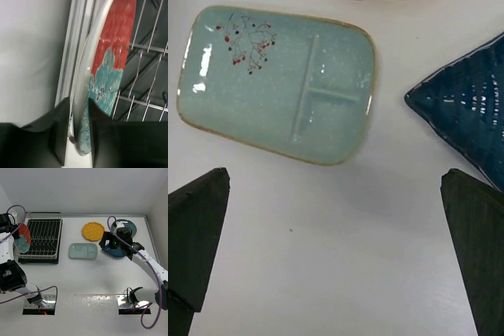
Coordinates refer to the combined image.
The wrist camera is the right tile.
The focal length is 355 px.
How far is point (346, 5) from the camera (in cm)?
35.4
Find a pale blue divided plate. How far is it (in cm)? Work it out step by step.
Location: (277, 84)
Opposite edges: (261, 148), (295, 14)
Size in pixels = sqrt((295 - 261)**2 + (148 - 14)**2) = 138 px
Physical size ~ 13.9 cm
Depth = focal length * physical size / size in pixels = 355 * 13.9 / 138 = 35.8 cm
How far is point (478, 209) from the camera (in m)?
0.111
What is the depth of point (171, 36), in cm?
42.4
